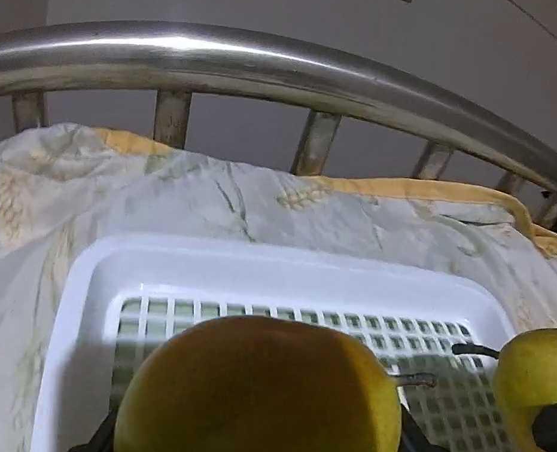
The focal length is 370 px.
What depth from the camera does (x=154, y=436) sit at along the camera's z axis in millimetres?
61

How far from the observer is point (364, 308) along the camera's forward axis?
24.7cm

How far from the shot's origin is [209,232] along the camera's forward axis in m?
0.242

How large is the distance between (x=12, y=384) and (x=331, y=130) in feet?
1.072

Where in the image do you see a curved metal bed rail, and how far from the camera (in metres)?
(203,54), 0.270 metres

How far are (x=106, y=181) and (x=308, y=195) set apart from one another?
0.545 feet

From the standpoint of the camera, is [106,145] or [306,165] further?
[306,165]

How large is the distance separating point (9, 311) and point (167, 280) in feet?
0.324

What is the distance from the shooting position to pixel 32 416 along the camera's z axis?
0.131 m

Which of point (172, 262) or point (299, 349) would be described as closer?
point (299, 349)

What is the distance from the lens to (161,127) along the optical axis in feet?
1.033

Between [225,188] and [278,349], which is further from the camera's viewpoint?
[225,188]

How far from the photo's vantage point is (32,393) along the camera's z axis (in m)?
0.139

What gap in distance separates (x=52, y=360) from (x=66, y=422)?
0.030 m

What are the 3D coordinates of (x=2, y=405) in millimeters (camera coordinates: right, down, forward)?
(-140, 81, 130)

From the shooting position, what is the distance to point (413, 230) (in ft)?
1.152

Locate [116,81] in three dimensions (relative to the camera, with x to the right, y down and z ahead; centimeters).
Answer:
(-12.7, -12.6, 26.6)

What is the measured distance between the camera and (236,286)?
22.4 cm
